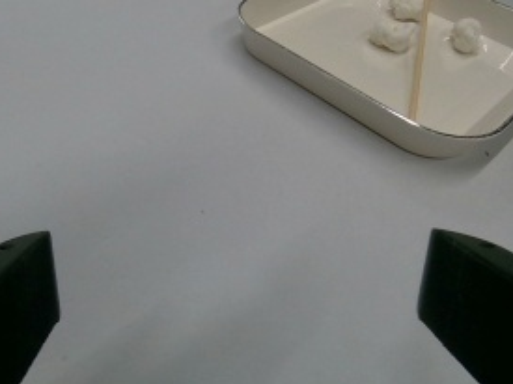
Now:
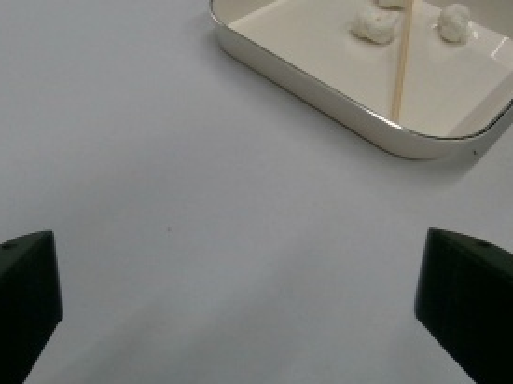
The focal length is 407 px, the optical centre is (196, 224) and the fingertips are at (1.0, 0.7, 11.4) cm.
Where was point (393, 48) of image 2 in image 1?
[409, 56]
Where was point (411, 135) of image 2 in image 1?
[429, 133]
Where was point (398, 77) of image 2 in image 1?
[414, 82]
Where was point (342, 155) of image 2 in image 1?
[362, 152]
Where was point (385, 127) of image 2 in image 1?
[404, 125]
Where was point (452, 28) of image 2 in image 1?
[464, 40]
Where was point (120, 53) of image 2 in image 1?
[151, 53]
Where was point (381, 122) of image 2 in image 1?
[400, 120]
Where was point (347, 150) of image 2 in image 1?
[367, 147]
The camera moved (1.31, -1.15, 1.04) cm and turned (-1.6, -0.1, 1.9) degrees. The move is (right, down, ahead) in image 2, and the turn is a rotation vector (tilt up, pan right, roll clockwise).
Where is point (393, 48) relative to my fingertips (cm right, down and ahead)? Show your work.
In image 1: (409, 56)
Lens distortion: small
With the camera's turn undone = (409, 56) rotated by (1.6, 0.1, -1.9) degrees = (407, 35)
Disparity in x = 407 - 393 = 14 px
Pixels from centre = 407 - 196 = 211 px
Depth = (focal length × move right - pixels from centre × move ahead) / disparity = (407 × 1.31 - 211 × 1.04) / 14 = (533.17 - 219.44) / 14 = 313.73 / 14 = 22.4 cm
Right of the camera ≈ 11.0 cm
Down from the camera ≈ -9.8 cm
Offset = (right, down, depth) - fingertips = (11.0, -9.8, 22.4) - (1.0, 0.7, 11.4) = (10.0, -10.5, 11.0) cm
Between the fingers? no
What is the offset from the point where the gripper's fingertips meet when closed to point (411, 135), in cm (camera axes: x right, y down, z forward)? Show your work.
In image 1: (429, 133)
Lens distortion: small
With the camera's turn undone = (429, 133) rotated by (1.6, 0.1, -1.9) degrees = (428, 113)
Disparity in y = 113 - 135 = -22 px
Pixels from centre = 113 - 224 = -111 px
Depth = (focal length × move down - pixels from centre × move ahead) / disparity = (407 × (-1.15) - (-111) × 1.04) / (-22) = (-468.05 - (-115.44)) / (-22) = -352.61 / (-22) = 16.0 cm
Right of the camera = (x - centre x) × depth / focal length = (411 - 196) × 16.0 / 407 = 8.5 cm
Down from the camera = (y - centre y) × depth / focal length = (135 - 224) × 16.0 / 407 = -3.5 cm
Offset = (right, down, depth) - fingertips = (8.5, -3.5, 16.0) - (1.0, 0.7, 11.4) = (7.5, -4.2, 4.6) cm
Between the fingers? no
